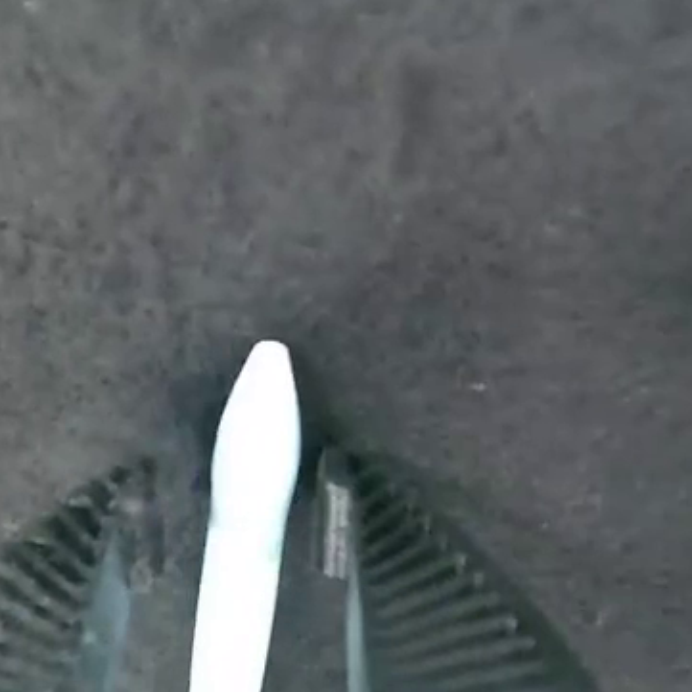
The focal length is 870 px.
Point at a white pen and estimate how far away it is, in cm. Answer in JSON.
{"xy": [257, 451], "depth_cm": 11.7}
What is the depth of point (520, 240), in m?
0.106
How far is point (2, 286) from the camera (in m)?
0.116
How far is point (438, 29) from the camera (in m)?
0.095
